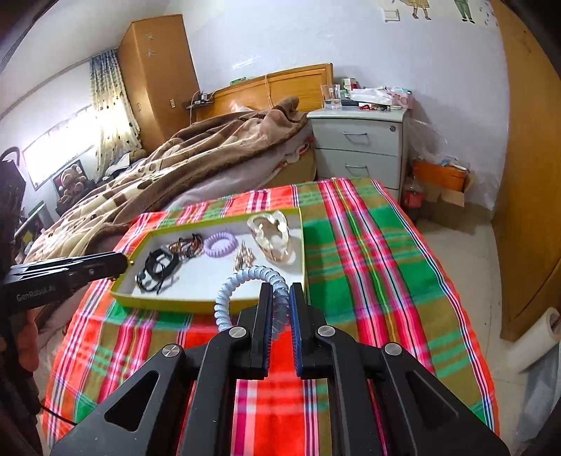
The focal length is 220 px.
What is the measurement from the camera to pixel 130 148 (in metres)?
1.966

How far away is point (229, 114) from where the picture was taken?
1.260 m

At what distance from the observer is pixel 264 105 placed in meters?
1.324

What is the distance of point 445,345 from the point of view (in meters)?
0.137

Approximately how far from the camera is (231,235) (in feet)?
1.059

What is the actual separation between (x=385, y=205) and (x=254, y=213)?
20.7cm

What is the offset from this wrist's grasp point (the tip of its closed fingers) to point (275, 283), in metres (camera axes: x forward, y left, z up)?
(-0.002, 0.003, 0.008)

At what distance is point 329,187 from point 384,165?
50.9 cm

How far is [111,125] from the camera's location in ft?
5.469

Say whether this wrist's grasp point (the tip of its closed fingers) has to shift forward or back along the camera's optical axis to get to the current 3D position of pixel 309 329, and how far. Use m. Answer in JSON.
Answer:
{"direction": "back", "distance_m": 0.049}

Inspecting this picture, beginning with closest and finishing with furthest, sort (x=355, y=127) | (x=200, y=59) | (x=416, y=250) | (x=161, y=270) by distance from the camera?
(x=416, y=250), (x=161, y=270), (x=355, y=127), (x=200, y=59)

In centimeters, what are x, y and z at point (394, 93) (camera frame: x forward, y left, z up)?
(74.7, -54.6, 67.0)

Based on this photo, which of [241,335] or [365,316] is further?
[365,316]

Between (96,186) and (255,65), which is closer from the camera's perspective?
(255,65)

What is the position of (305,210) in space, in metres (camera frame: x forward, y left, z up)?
(0.353, -0.045, 0.042)

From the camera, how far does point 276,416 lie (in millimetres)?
131

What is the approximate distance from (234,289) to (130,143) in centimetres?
273.8

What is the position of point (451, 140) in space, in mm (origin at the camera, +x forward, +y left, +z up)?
(787, -912, 503)

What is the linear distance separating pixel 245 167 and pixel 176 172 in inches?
9.13

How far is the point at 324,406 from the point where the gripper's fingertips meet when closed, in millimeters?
108

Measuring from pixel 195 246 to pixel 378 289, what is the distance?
0.870ft

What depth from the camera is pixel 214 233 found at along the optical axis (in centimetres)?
33.7

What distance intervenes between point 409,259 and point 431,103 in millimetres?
1100

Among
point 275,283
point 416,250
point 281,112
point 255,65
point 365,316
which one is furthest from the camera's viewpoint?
point 255,65

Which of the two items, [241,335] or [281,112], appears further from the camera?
[281,112]

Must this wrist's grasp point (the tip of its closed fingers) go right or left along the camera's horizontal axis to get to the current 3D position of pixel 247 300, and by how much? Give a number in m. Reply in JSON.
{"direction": "left", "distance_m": 0.031}

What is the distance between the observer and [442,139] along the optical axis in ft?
2.629
